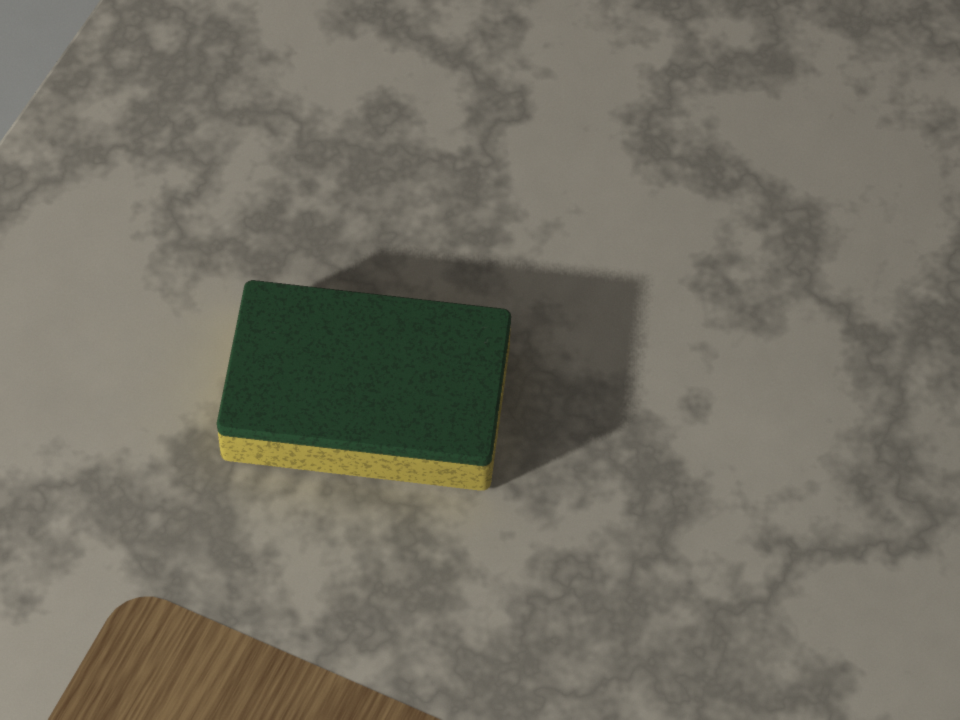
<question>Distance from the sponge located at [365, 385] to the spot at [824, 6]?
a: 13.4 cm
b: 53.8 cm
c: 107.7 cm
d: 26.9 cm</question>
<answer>d: 26.9 cm</answer>
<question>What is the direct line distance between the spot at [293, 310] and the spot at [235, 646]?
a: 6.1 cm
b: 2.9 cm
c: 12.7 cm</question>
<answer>c: 12.7 cm</answer>
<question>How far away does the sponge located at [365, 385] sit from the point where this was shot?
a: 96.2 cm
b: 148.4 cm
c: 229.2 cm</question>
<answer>a: 96.2 cm</answer>
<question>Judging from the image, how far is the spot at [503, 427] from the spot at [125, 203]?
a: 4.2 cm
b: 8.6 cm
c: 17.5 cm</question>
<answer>c: 17.5 cm</answer>
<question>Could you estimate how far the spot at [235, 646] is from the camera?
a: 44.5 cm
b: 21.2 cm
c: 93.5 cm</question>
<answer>c: 93.5 cm</answer>
